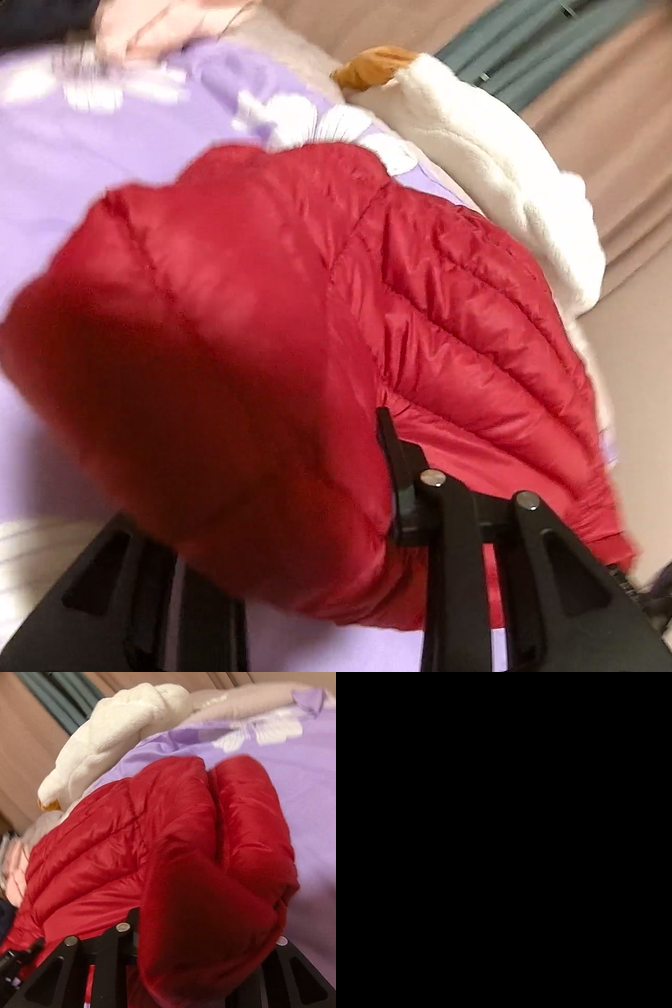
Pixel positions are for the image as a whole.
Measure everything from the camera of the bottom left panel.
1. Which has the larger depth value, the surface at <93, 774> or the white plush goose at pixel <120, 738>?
It's the surface at <93, 774>.
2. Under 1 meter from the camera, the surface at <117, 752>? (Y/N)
Y
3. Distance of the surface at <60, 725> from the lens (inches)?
The surface at <60, 725> sits about 32.8 inches away.
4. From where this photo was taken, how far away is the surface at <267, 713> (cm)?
Looks like 24.7 centimeters.
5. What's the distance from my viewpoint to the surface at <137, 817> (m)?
That's 0.170 meters.
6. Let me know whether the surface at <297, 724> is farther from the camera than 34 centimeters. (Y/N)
N
